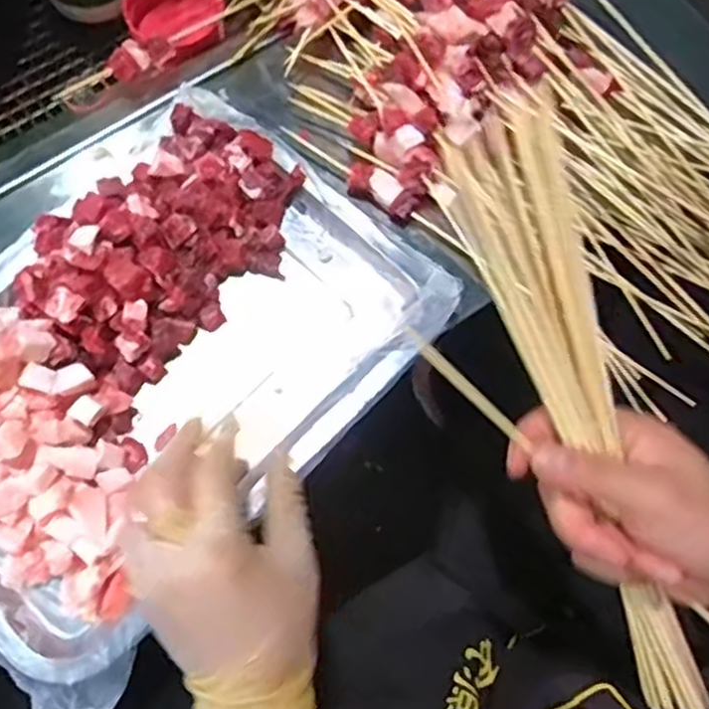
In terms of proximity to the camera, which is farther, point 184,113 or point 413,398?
point 413,398

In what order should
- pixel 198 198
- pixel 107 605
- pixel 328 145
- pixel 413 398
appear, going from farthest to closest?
pixel 413 398 → pixel 328 145 → pixel 198 198 → pixel 107 605

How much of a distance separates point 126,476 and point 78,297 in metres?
0.100

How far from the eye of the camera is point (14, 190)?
1.461 ft

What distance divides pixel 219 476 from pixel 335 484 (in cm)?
62.2

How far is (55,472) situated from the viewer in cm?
36.8

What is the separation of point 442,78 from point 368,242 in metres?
0.102

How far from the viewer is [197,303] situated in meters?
0.406

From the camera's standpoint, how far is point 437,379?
2.881 feet

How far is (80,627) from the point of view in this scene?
14.33 inches

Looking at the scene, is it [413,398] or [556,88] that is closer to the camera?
[556,88]

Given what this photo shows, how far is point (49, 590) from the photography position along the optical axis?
0.367m

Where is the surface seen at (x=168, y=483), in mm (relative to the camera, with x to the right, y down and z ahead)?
(-85, 59, 321)

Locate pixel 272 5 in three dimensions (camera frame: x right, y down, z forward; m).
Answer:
(-0.055, -0.234, 0.485)

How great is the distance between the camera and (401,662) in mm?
505

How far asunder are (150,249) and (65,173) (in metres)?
0.109

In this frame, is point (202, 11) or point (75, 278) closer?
point (75, 278)

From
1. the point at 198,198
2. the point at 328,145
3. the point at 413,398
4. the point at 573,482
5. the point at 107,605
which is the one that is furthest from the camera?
the point at 413,398

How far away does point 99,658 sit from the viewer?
1.147 feet

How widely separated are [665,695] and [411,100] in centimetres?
34.2

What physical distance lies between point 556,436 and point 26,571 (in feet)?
0.910

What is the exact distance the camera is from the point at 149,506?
0.315 m

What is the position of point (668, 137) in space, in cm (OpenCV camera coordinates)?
(19.3, -13.4, 46.3)
